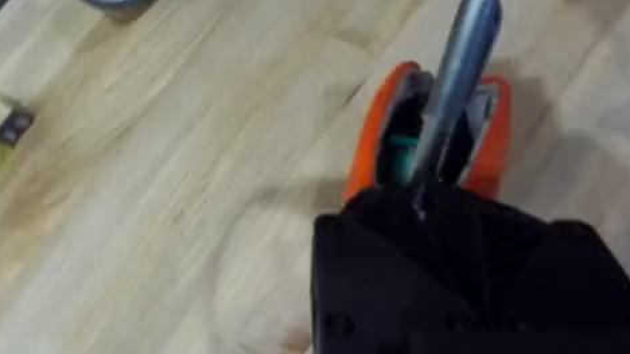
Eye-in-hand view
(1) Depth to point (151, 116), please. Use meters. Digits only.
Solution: 0.416
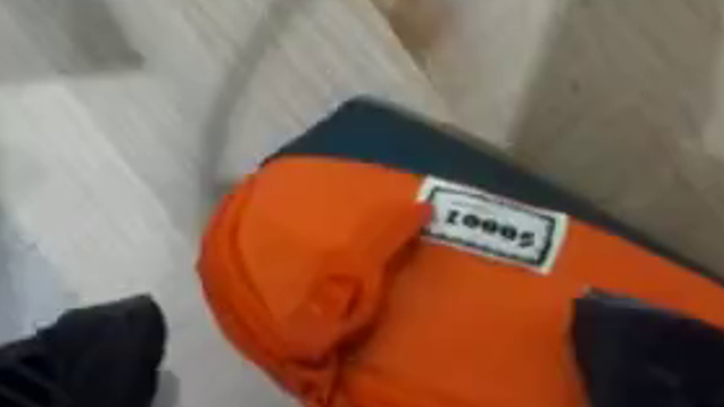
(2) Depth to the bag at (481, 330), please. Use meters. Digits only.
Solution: 0.215
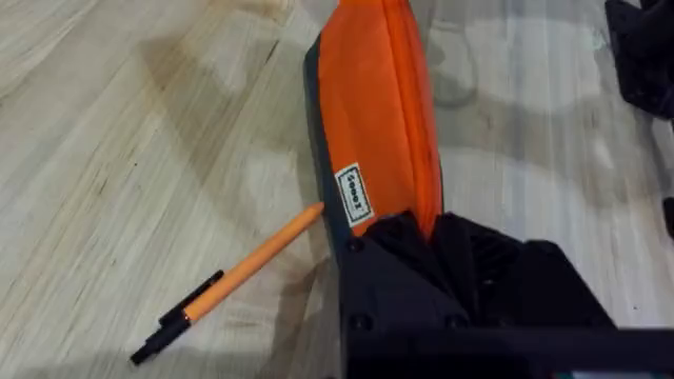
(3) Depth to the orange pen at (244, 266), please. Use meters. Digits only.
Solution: 0.236
